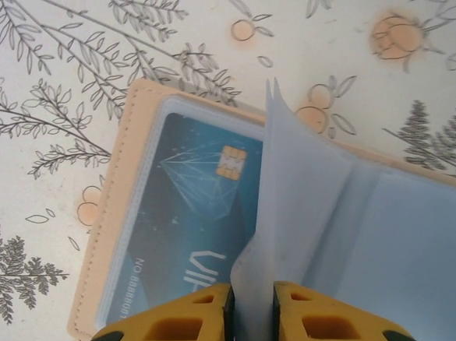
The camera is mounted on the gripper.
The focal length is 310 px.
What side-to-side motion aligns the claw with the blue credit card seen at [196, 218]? left by 0.8 inches
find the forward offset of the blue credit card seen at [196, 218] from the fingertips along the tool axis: 1.1 inches
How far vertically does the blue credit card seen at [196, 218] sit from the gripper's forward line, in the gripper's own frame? up by 0.4 inches
